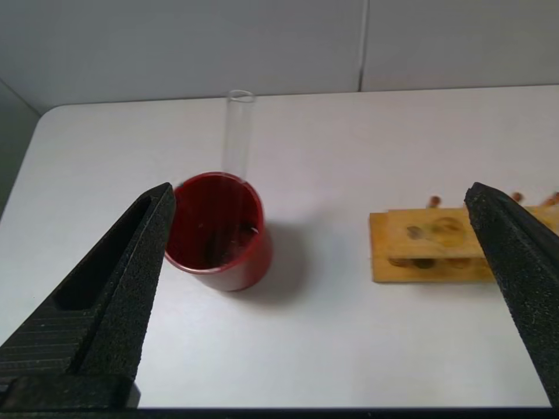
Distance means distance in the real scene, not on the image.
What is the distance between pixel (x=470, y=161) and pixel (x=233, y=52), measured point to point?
26.8 centimeters
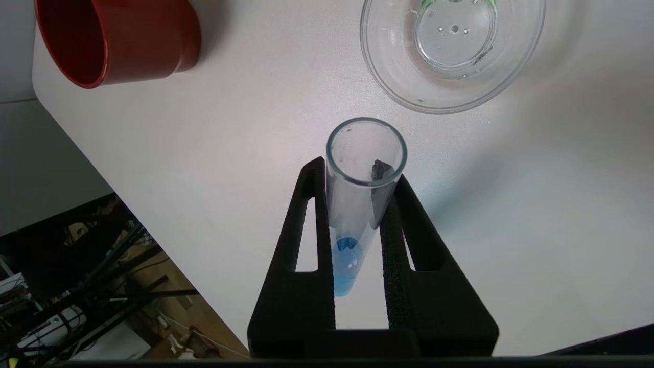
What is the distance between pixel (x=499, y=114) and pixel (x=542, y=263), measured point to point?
10.7 centimeters
